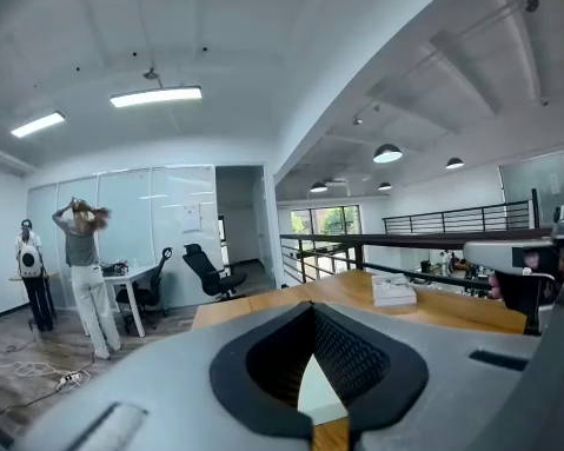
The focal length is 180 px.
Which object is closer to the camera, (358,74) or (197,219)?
(358,74)

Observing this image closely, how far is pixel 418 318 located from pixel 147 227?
3.534 meters

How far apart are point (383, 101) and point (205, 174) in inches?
150.39

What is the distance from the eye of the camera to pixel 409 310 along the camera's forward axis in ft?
1.700

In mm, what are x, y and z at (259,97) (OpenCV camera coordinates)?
(-496, -2407, 2922)

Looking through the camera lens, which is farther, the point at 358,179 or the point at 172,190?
the point at 358,179

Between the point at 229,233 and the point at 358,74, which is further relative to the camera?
the point at 229,233

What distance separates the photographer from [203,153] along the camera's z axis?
2964 mm

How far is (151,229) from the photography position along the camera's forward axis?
272.7 cm

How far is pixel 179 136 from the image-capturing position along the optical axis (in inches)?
112.13

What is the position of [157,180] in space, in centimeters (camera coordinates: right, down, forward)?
(-216.9, -73.7, 277.4)

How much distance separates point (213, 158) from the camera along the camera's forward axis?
3011 mm

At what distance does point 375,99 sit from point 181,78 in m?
3.579

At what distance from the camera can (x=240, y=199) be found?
19.725ft

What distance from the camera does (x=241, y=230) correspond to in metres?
6.147

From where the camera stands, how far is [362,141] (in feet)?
14.372

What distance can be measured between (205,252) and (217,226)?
0.485 meters

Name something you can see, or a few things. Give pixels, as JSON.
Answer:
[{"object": "folder", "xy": [322, 391]}]
